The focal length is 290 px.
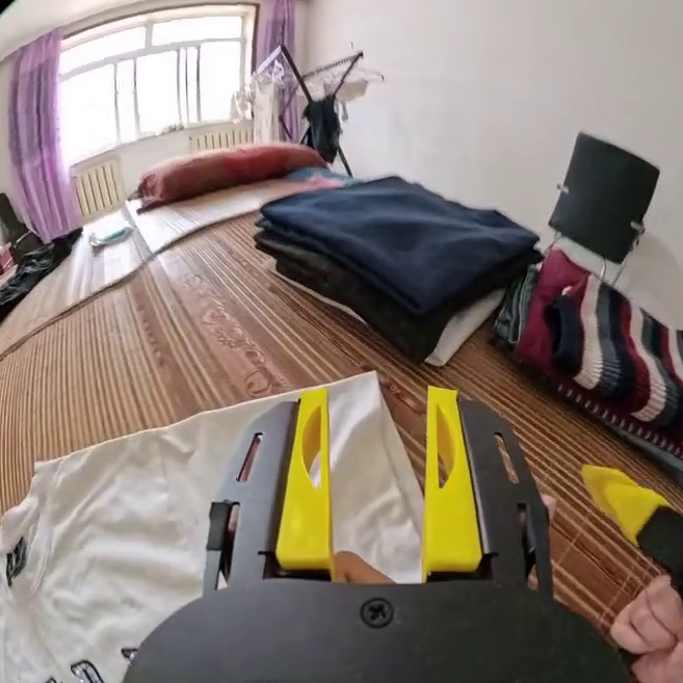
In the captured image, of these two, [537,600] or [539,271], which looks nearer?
[537,600]

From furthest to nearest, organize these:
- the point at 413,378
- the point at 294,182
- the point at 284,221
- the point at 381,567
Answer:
1. the point at 294,182
2. the point at 284,221
3. the point at 413,378
4. the point at 381,567

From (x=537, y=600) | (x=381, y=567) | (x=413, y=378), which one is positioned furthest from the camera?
(x=413, y=378)

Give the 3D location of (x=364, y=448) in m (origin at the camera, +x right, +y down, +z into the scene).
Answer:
(0.022, 0.106, 0.279)

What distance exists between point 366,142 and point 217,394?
386.1cm

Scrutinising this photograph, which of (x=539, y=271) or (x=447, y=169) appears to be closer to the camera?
(x=539, y=271)

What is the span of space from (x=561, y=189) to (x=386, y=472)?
224.1cm

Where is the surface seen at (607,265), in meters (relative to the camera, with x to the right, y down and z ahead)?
(1.893, -0.655, 1.563)

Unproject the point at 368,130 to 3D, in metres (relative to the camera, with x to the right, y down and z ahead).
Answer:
(0.253, -2.608, 3.151)

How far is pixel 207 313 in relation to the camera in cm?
46.1

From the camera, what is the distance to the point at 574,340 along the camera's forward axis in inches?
11.48

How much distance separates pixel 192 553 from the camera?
0.218 metres

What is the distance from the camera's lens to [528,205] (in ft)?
7.011

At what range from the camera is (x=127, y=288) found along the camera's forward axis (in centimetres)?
58.5

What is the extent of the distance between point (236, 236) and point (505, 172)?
2631 mm

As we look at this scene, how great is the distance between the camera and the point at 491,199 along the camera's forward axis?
239.5 centimetres

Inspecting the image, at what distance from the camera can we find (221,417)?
0.328 m

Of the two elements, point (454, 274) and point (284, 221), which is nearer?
point (454, 274)

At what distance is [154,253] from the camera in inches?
25.88

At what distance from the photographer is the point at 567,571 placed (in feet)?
0.529

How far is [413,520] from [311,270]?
333mm

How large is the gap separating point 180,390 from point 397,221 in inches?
15.37

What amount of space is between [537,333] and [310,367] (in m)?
0.300
